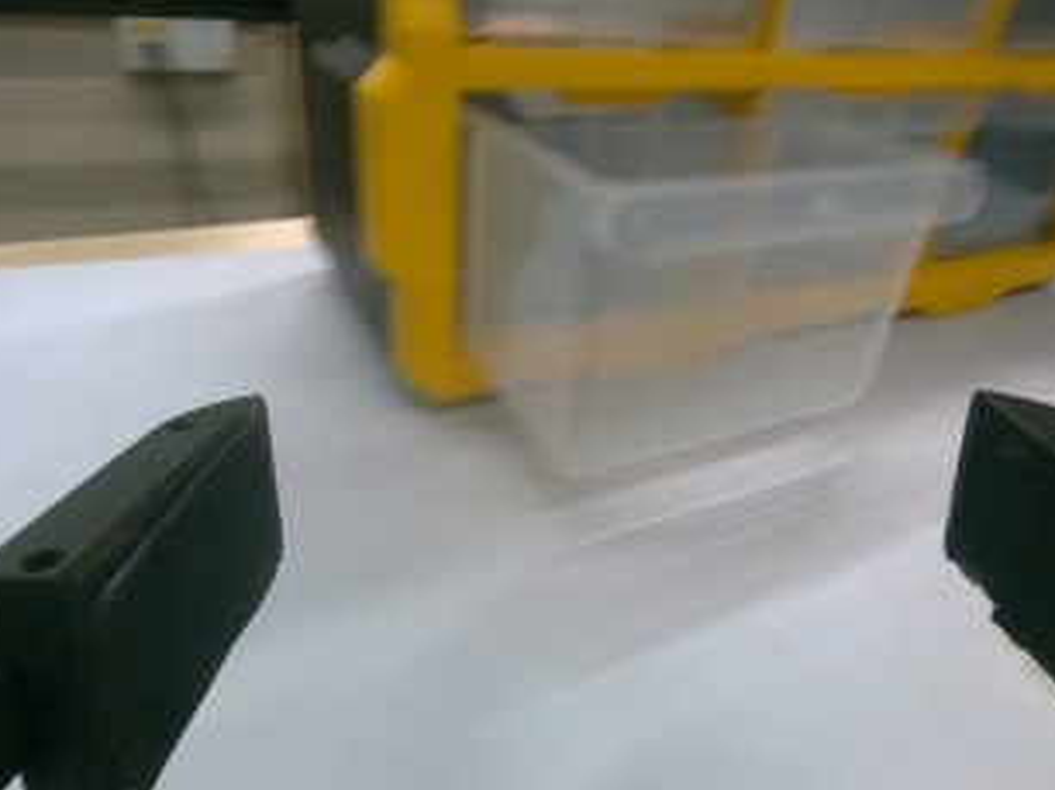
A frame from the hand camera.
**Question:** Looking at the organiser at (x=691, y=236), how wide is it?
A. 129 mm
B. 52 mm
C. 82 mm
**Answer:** A. 129 mm

